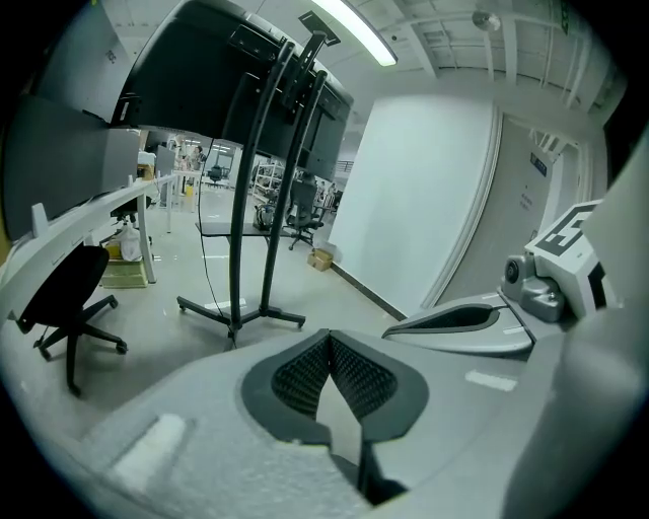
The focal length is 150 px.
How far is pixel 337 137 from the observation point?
0.854m

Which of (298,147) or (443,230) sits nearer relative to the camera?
(298,147)

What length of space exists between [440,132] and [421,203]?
74.5 centimetres

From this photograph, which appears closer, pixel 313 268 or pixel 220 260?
pixel 220 260

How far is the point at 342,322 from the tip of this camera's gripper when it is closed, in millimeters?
1179

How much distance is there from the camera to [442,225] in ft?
3.629

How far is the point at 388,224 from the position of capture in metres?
1.470

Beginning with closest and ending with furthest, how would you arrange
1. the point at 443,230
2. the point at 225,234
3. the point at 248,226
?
the point at 225,234 → the point at 248,226 → the point at 443,230

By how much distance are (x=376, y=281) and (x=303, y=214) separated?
133.2 centimetres

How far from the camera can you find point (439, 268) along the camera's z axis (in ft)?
3.736

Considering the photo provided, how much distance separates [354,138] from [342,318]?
391.0 cm

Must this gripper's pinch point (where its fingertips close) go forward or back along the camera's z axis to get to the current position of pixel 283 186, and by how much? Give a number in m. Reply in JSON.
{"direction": "forward", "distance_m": 0.536}

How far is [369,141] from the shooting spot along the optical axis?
154.6 cm

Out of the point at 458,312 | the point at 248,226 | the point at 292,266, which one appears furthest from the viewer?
the point at 292,266

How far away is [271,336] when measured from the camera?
34.09 inches

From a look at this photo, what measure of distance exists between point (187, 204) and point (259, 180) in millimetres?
2531

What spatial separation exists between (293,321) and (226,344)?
1.623 ft

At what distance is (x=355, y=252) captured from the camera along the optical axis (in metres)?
1.773

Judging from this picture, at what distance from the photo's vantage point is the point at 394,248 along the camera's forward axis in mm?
1434

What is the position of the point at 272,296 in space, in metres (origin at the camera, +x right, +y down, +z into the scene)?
(-0.449, 0.330, 1.210)

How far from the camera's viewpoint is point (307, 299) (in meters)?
1.326

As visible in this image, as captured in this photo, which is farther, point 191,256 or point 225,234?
point 191,256

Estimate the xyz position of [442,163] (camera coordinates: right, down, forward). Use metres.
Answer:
(1.029, -0.828, 1.039)

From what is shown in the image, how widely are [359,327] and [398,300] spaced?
52.6cm

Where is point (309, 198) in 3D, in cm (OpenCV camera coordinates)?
(-22.9, -81.0, 202.4)

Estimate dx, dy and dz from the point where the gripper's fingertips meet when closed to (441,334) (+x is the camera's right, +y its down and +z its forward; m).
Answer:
(0.067, -0.003, -0.030)

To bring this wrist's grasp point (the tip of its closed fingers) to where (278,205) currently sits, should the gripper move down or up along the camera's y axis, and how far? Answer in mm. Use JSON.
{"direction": "up", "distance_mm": 294}
